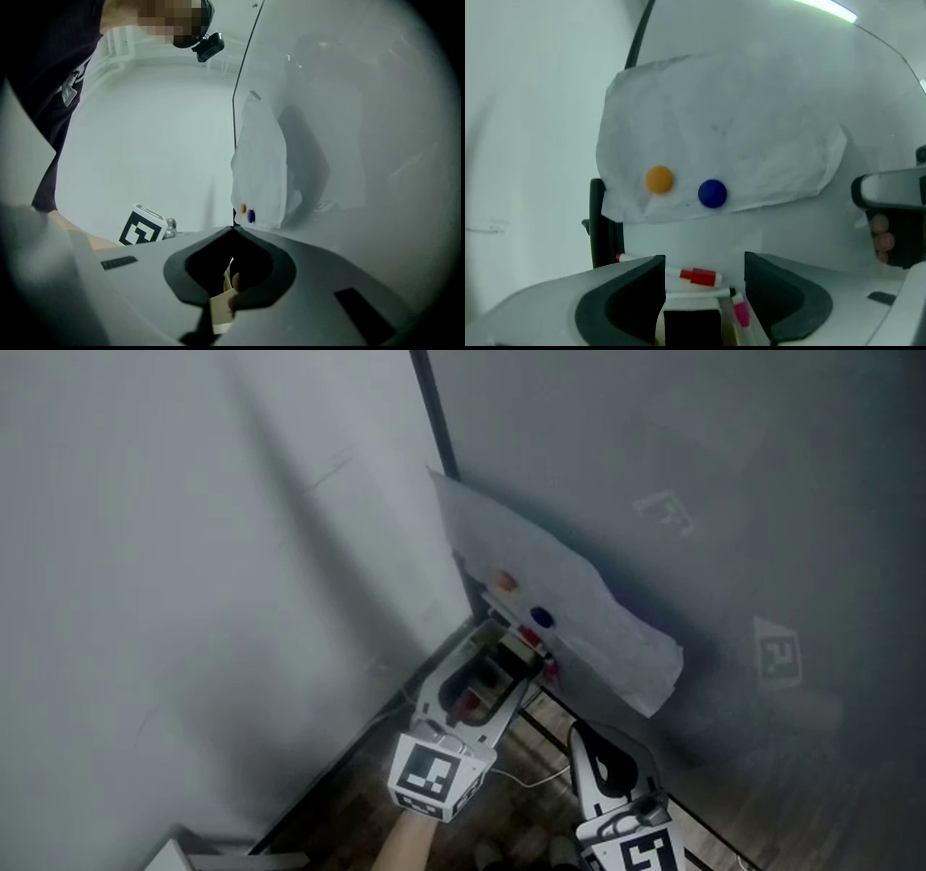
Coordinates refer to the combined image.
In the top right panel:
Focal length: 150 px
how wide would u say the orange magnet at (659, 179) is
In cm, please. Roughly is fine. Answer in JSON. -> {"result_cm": 3}
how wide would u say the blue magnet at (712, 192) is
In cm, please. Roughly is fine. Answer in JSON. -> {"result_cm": 3}
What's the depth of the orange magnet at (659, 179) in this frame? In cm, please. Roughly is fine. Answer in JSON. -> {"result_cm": 16}
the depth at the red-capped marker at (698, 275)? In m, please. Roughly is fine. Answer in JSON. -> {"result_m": 0.14}
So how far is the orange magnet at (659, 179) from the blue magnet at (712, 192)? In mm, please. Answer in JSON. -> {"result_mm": 57}
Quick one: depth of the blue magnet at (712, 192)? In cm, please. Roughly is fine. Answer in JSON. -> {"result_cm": 15}
